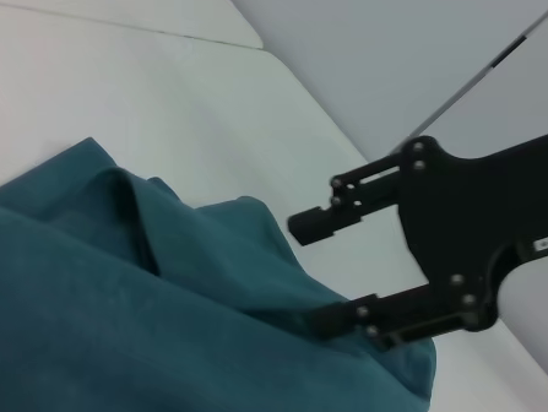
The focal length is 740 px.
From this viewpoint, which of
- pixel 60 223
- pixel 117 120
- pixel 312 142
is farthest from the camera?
pixel 312 142

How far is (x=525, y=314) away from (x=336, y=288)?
295 mm

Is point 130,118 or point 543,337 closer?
point 130,118

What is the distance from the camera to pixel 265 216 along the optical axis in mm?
453

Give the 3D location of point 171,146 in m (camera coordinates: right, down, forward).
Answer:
(-0.070, -0.040, 0.504)

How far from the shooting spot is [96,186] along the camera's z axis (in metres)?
0.369

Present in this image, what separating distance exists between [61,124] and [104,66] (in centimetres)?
9.9

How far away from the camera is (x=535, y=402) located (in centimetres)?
66.6

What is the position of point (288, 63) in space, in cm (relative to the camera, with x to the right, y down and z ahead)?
(1.6, -15.9, 82.6)

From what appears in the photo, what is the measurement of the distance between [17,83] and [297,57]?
17.49 inches

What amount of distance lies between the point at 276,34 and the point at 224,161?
0.327 meters

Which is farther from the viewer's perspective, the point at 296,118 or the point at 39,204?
the point at 296,118

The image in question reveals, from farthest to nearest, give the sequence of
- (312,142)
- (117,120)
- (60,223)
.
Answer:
(312,142)
(117,120)
(60,223)

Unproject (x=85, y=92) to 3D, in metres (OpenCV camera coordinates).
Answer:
(-0.120, -0.072, 0.471)

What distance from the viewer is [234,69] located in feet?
2.286

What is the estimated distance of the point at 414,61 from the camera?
764mm

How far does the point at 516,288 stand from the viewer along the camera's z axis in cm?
74.8

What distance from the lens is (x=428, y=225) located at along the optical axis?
0.967 feet

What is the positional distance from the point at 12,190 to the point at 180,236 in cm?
8.0

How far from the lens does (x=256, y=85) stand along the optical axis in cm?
71.0

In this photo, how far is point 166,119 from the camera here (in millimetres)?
525

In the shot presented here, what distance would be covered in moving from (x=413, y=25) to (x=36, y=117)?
46.3cm

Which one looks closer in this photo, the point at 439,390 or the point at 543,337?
the point at 439,390
